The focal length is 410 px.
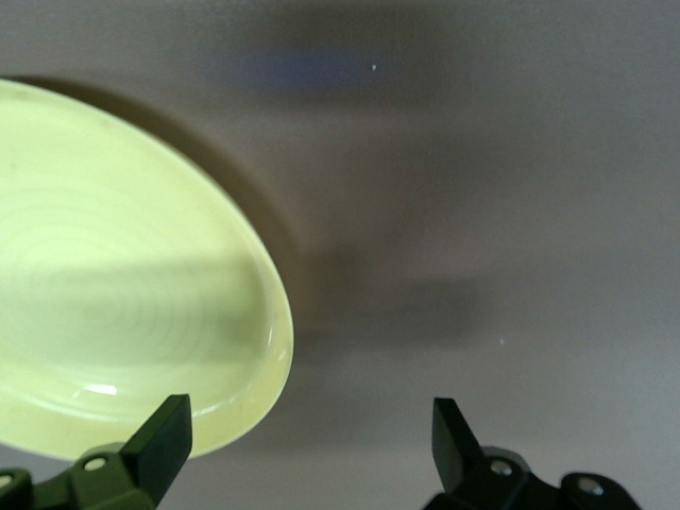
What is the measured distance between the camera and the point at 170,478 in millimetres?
132

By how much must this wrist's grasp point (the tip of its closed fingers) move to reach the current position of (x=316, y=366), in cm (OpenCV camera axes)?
(-0.2, -0.5, 4.0)

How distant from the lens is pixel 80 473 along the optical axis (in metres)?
0.100

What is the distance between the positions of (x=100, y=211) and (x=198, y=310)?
0.057 metres

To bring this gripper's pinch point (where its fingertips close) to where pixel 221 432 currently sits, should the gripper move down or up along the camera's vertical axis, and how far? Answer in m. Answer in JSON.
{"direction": "down", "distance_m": 0.030}

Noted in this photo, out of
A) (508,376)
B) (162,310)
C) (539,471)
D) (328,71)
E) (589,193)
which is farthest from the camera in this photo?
(539,471)

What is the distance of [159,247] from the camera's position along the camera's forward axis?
16.8 cm

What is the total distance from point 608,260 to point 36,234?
23.7cm

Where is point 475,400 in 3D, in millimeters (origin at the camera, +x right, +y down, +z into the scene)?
(70, 75, 215)

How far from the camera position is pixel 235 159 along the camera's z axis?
0.151m

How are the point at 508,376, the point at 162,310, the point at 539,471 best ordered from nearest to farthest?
the point at 162,310, the point at 508,376, the point at 539,471

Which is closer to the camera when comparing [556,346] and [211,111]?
[211,111]

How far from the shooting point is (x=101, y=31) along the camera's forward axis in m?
0.130

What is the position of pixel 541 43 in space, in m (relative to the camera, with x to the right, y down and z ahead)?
(0.064, -0.069, 0.132)

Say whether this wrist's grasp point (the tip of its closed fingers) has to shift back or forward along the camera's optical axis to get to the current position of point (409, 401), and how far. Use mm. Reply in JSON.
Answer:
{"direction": "forward", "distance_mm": 52}

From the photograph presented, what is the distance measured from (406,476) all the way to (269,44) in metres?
0.243

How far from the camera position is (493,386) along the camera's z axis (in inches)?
8.27

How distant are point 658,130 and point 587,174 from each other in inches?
1.04

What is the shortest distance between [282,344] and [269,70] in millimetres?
115

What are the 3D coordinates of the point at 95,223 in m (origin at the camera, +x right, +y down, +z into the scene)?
(-0.099, -0.013, 0.163)

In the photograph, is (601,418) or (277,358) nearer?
(277,358)

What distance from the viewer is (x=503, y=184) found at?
156 millimetres

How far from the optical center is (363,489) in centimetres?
25.6

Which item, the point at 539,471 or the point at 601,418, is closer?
the point at 601,418

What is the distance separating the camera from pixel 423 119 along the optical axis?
14.4 centimetres

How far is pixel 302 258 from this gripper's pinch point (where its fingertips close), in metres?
0.060

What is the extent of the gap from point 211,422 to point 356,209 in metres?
0.136
